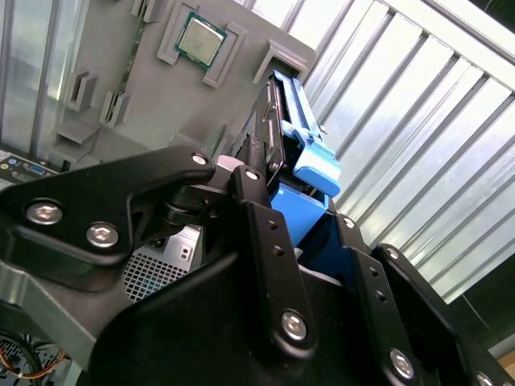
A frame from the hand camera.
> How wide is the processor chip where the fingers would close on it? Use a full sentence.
A gripper closing on the processor chip needs an opening of about 3.5cm.
